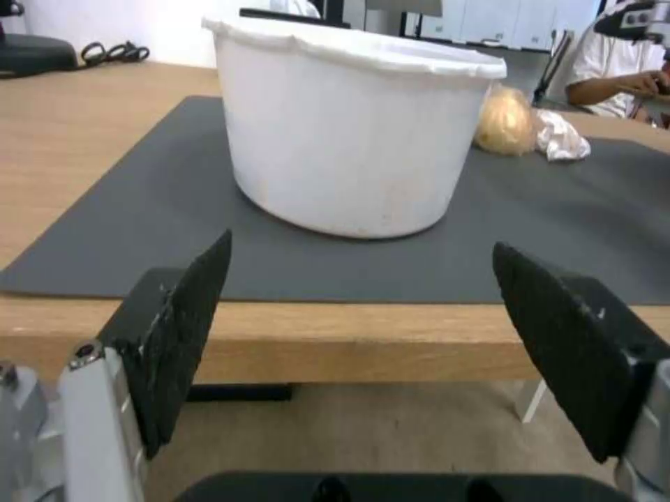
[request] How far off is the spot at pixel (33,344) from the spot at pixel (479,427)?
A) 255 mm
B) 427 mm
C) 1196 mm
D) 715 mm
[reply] C)
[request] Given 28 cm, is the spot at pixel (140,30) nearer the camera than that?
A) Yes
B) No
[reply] B)
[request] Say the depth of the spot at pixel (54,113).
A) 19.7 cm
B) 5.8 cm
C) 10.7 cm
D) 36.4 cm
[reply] D)
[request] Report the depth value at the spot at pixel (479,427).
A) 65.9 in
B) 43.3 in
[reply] B)
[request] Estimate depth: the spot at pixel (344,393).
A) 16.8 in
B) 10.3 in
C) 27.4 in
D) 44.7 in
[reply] D)
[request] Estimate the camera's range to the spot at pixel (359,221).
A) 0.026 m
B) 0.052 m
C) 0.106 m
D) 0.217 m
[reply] D)
